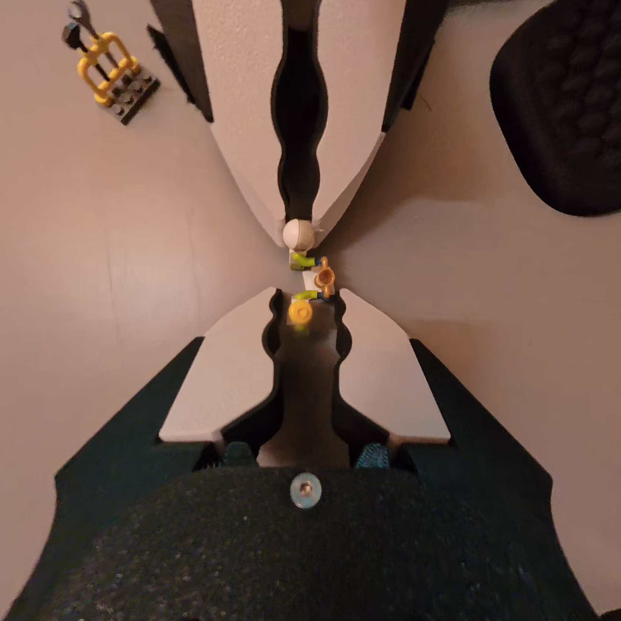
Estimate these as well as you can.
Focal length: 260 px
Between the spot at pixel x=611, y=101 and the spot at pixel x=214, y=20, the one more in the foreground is the spot at pixel x=214, y=20.
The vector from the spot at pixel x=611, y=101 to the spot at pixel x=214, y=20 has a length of 212 millimetres.
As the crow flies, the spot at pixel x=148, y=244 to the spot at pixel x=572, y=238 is 253 millimetres.
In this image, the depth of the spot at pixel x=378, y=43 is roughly 84 millimetres.
